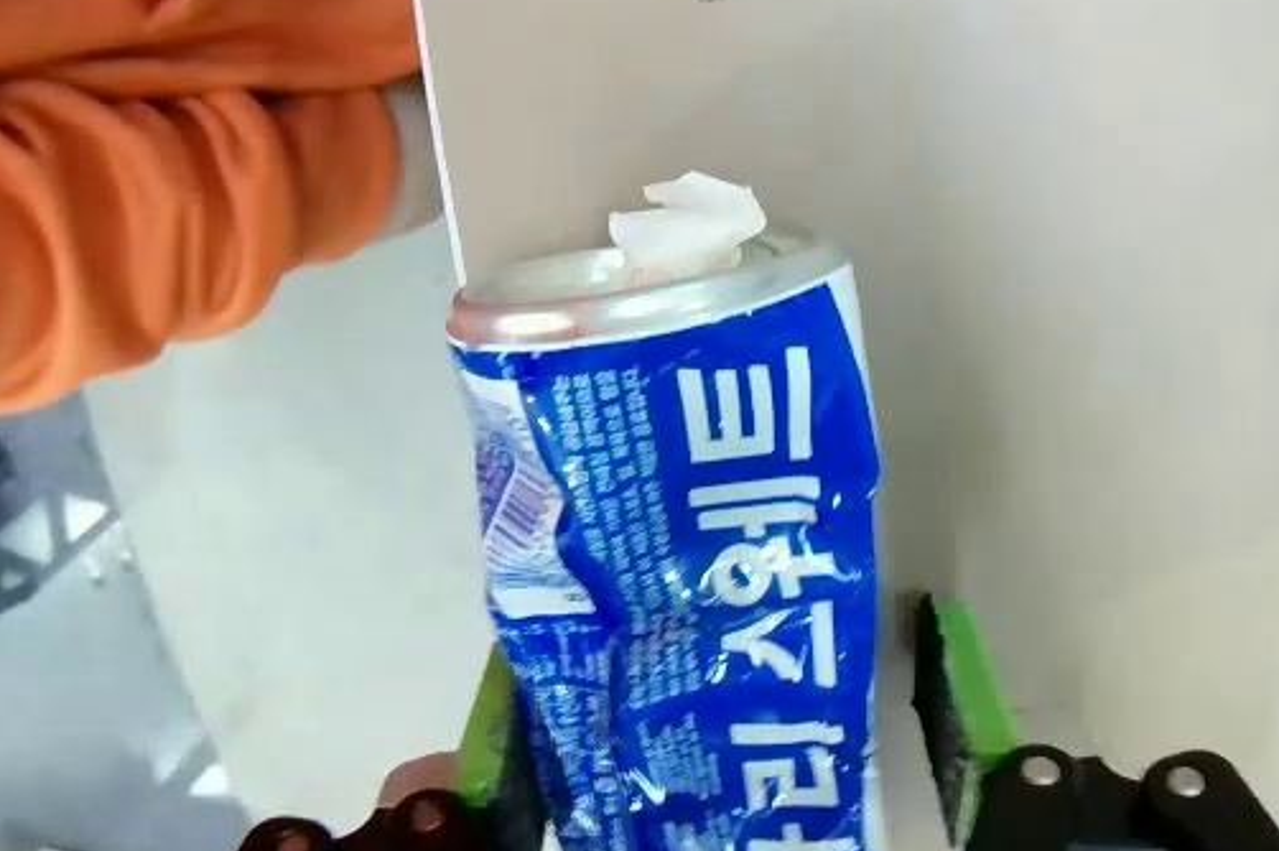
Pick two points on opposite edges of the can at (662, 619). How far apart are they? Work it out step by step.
Actual size: about 4.6 cm
Edge pixels: (501, 642), (875, 591)
Apparent size = sqrt((875 - 501)^2 + (642 - 591)^2) = 377 px
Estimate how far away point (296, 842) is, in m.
0.096
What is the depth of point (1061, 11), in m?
0.118
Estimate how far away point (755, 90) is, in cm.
12.9
